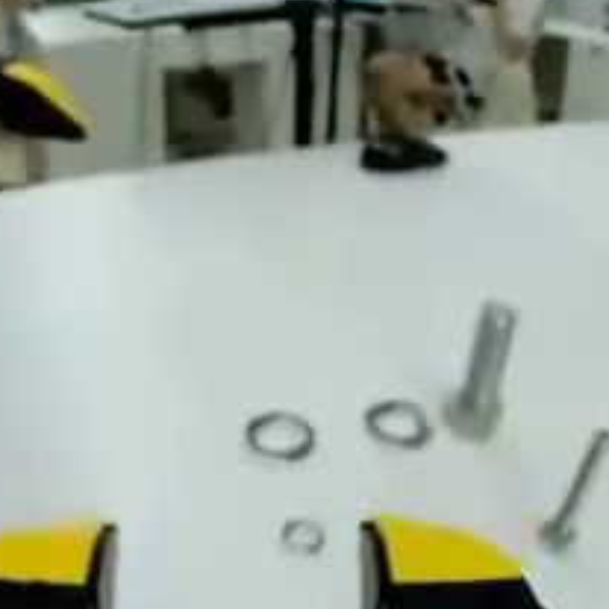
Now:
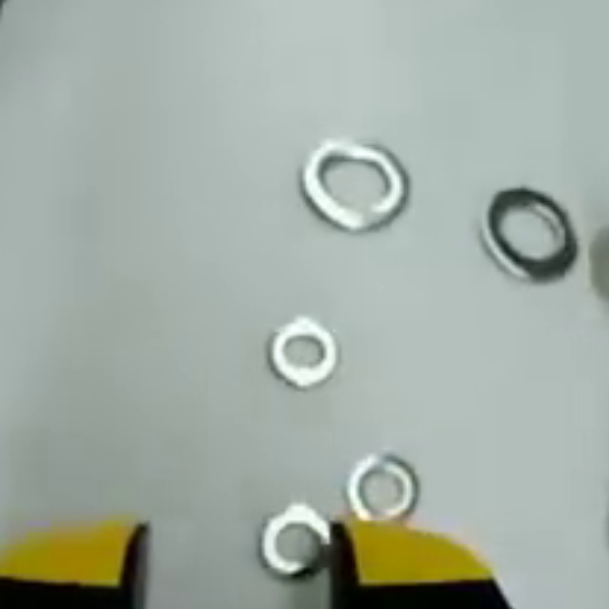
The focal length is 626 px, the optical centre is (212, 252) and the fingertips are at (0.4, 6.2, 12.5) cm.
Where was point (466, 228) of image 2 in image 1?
[357, 435]
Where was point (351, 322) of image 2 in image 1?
[316, 510]
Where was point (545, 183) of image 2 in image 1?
[393, 393]
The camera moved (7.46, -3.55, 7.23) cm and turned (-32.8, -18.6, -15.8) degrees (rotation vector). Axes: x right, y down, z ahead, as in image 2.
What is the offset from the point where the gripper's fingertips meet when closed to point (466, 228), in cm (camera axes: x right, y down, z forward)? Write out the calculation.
Match in image 1: (357, 435)
Lens distortion: too large to triangulate
Depth by eye ≈ 19.1 cm
Right of the camera ≈ 8.2 cm
Down from the camera ≈ -0.8 cm
Offset = (right, down, depth) − fingertips = (8.2, -0.8, 19.1) − (0.4, 6.2, 12.5) = (7.8, -7.0, 6.6) cm
Between the fingers? no
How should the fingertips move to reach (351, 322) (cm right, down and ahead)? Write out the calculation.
Match in image 1: (316, 510)
Lens distortion: large, but it mostly cancels out here
Corrected for the turn = (316, 510) rotated by (32.8, 18.6, 15.8) degrees = (501, 193)
Shift in x = 501 − 351 = 150 px
Pixels from centre = 501 − 212 = 289 px
Depth = (focal length × move right − pixels from centre × move ahead) ÷ shift = (626 × 7.46 − 289 × 7.23) ÷ 150 = (4669.96 − 2089.47) ÷ 150 = 2580.49 ÷ 150 = 17.2 cm
Right of the camera = (x − centre x) × depth ÷ focal length = (351 − 212) × 17.2 ÷ 626 = 3.8 cm
Down from the camera = (y − centre y) × depth ÷ focal length = (322 − 252) × 17.2 ÷ 626 = 1.9 cm
Offset = (right, down, depth) − fingertips = (3.8, 1.9, 17.2) − (0.4, 6.2, 12.5) = (3.4, -4.3, 4.7) cm
Between the fingers? no
